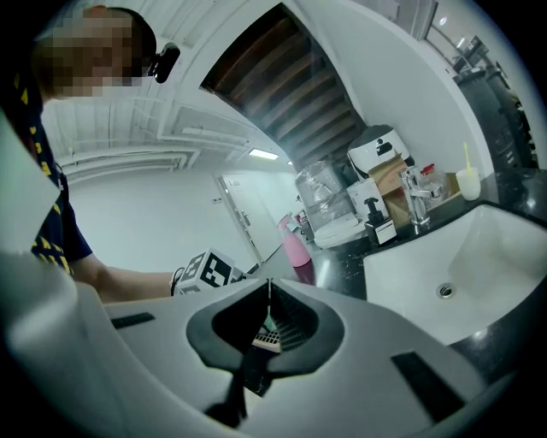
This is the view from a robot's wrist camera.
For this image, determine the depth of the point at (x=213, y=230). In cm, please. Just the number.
203.2

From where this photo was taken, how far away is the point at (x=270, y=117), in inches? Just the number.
60.1

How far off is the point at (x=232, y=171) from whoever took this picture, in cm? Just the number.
282.9

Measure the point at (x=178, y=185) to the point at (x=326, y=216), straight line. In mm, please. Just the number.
2243

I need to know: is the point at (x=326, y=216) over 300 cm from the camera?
no

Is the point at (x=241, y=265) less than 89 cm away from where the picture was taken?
no

